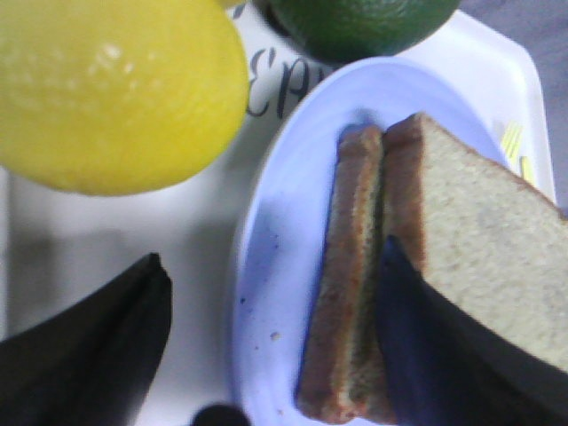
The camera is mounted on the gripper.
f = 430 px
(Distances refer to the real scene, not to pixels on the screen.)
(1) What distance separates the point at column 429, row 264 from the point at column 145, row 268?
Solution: 10.8 cm
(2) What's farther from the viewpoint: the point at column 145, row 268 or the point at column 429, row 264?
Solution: the point at column 429, row 264
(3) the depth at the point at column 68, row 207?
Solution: 13.0 cm
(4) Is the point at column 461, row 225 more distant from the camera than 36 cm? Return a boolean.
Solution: false
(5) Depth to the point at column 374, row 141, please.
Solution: 19.0 cm
